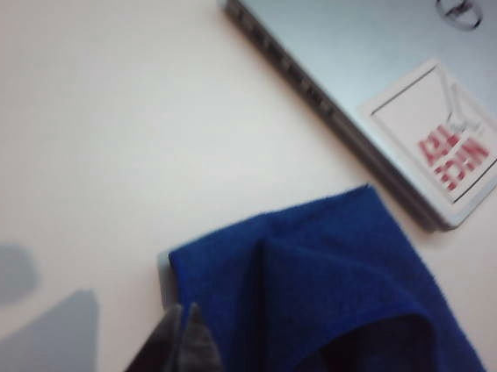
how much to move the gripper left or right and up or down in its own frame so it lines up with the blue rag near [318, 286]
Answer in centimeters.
Move 5.1 cm right and 5.6 cm down.
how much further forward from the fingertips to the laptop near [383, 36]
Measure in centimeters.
I'd say 24.2 cm.
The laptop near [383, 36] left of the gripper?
no
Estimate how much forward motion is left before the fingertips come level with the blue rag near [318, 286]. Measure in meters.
It's 0.065 m.
